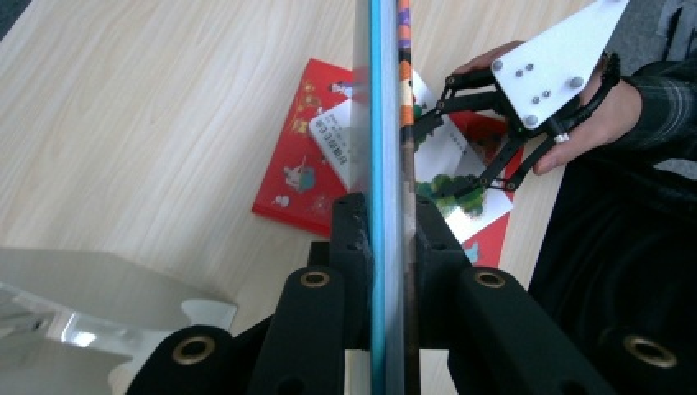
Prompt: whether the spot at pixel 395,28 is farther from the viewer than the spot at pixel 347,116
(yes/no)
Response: no

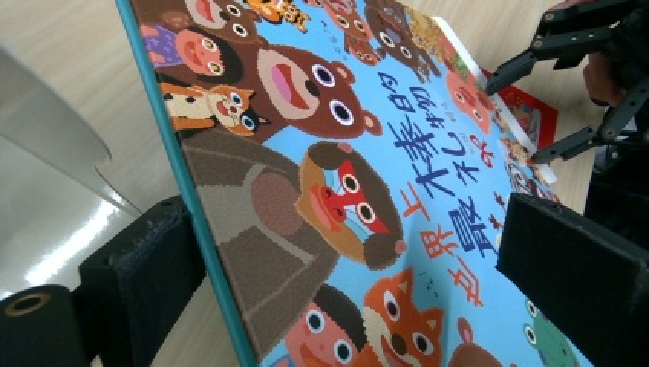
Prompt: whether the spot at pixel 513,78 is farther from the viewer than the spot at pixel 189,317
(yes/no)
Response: yes

